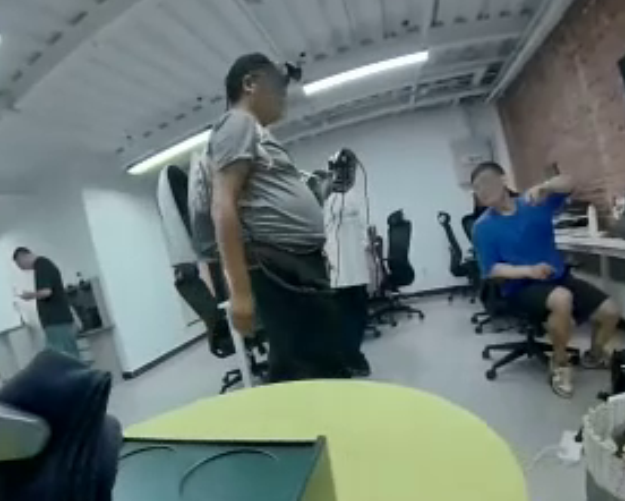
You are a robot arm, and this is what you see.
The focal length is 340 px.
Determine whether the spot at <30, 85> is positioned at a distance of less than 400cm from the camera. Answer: Yes.
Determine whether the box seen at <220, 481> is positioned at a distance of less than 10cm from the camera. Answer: No.
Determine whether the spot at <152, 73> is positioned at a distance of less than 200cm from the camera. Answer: No.
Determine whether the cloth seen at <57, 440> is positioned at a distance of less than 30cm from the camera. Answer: Yes.
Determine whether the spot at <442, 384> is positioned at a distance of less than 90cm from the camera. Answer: No.
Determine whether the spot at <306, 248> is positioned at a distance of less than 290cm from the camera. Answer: Yes.
